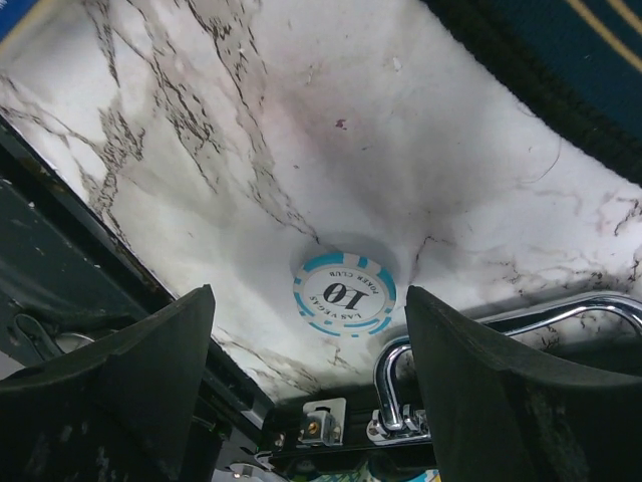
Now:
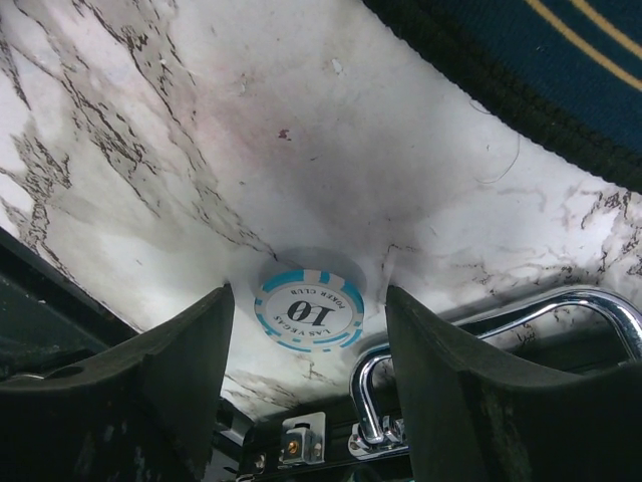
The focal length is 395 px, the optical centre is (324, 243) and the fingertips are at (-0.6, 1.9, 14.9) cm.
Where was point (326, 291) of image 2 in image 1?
[362, 276]
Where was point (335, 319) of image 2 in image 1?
[367, 304]
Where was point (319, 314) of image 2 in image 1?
[353, 298]
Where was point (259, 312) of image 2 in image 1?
[297, 291]
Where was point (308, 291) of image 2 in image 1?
[346, 274]
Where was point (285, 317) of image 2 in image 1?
[321, 298]
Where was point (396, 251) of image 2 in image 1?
[432, 243]
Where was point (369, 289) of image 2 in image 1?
[402, 279]
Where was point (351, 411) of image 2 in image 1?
[372, 399]
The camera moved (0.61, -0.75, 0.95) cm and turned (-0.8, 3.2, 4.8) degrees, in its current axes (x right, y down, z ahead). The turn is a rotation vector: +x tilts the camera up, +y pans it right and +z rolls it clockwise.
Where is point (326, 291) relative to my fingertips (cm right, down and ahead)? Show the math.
Same point in image 1: (362, 276)
Lens distortion: small
With the camera's turn undone = (362, 276) rotated by (0.8, -3.2, -4.8) degrees = (342, 268)
Disparity in y = 268 − 291 = -23 px
Pixels from centre = 268 − 243 = 25 px
Depth = (focal length × move down − pixels from centre × move ahead) / disparity = (395 × (-0.75) − 25 × 0.95) / (-23) = (-296.25 − 23.75) / (-23) = -320 / (-23) = 13.9 cm
Right of the camera = (x − centre x) × depth / focal length = (326 − 324) × 13.9 / 395 = 0.1 cm
Down from the camera = (y − centre y) × depth / focal length = (291 − 243) × 13.9 / 395 = 1.7 cm
From the fingertips = (right, down, depth) − fingertips = (0.1, 1.7, 13.9) − (-0.6, 1.9, 14.9) = (0.7, -0.2, -1.0) cm
Between the fingers? yes
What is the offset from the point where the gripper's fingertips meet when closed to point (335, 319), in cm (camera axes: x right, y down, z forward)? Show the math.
Same point in image 1: (367, 304)
Lens distortion: small
With the camera's turn undone = (367, 304) rotated by (0.8, -3.2, -4.8) degrees = (349, 295)
Disparity in y = 295 − 319 = -24 px
Pixels from centre = 295 − 243 = 52 px
Depth = (focal length × move down − pixels from centre × move ahead) / disparity = (395 × (-0.75) − 52 × 0.95) / (-24) = (-296.25 − 49.4) / (-24) = -345.65 / (-24) = 14.4 cm
Right of the camera = (x − centre x) × depth / focal length = (335 − 324) × 14.4 / 395 = 0.4 cm
Down from the camera = (y − centre y) × depth / focal length = (319 − 243) × 14.4 / 395 = 2.8 cm
From the fingertips = (right, down, depth) − fingertips = (0.4, 2.8, 14.4) − (-0.6, 1.9, 14.9) = (1.0, 0.9, -0.5) cm
Between the fingers? yes
